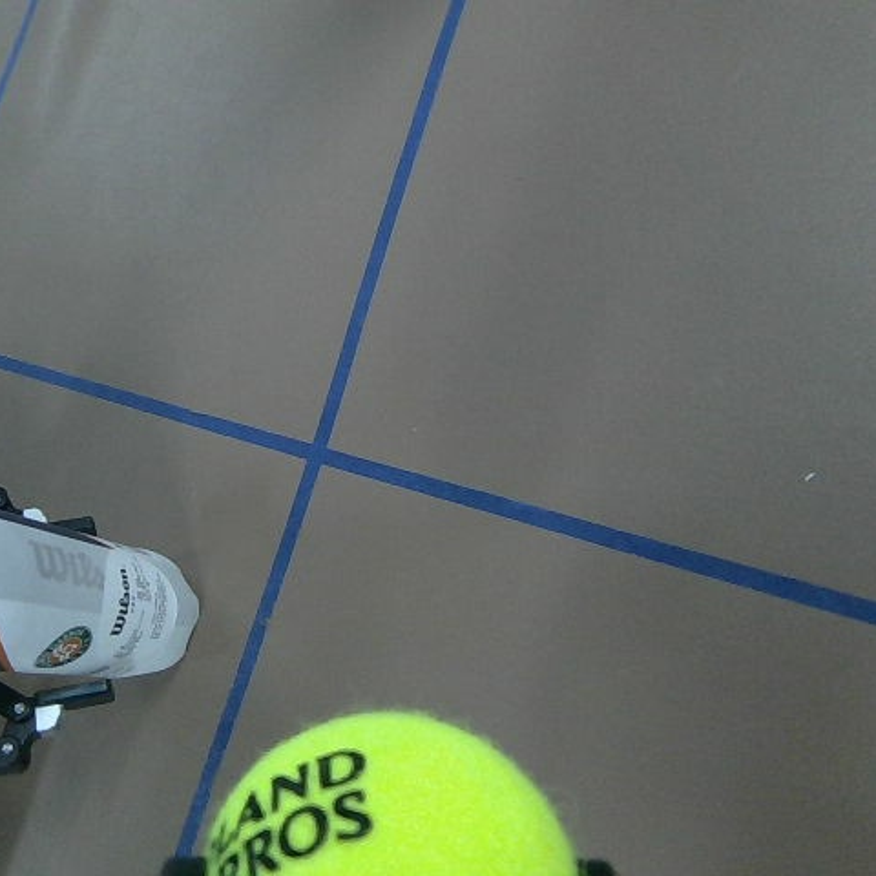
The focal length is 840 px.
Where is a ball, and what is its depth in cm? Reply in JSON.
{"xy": [373, 792], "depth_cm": 14.5}
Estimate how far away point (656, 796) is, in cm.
38.8
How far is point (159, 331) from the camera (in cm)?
58.0
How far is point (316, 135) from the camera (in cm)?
55.9
